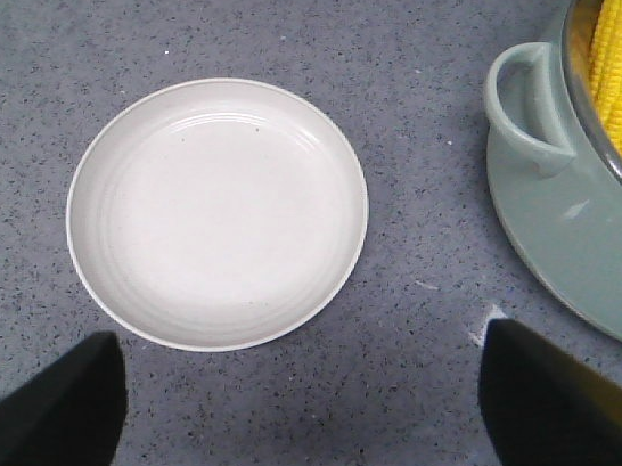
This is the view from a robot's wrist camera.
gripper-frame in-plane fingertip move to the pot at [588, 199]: right by 146 mm / down by 23 mm
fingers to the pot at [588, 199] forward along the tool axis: 166 mm
